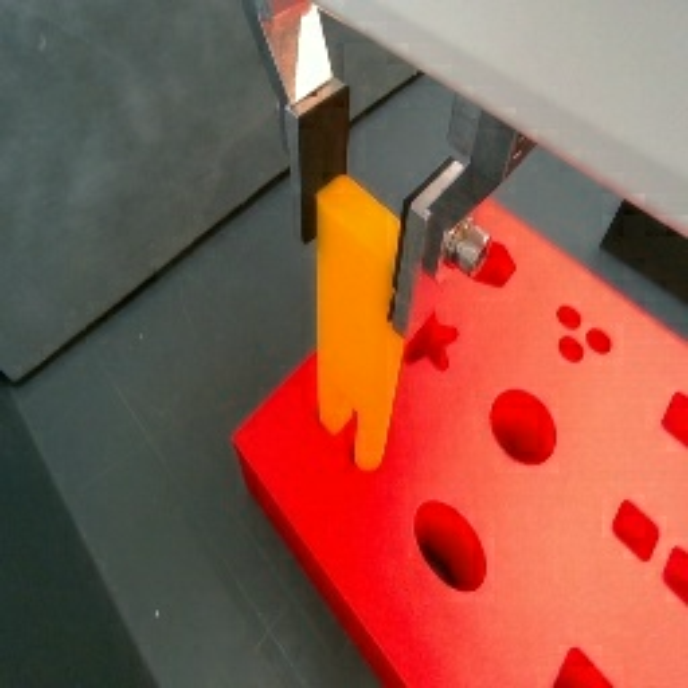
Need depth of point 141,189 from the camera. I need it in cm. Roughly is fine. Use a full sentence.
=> Relative to the camera, point 141,189 sits at a depth of 33 centimeters.
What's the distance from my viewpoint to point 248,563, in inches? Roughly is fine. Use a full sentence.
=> Relative to the camera, point 248,563 sits at a depth of 9 inches.
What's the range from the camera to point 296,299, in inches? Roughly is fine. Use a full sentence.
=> In camera coordinates, point 296,299 has a depth of 13 inches.
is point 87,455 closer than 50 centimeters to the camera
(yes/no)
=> Yes.
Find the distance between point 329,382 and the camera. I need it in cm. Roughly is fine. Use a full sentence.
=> Measured from the camera, point 329,382 is 20 centimeters away.
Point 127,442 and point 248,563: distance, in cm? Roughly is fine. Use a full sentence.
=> The real-world distance between point 127,442 and point 248,563 is approximately 10 centimeters.
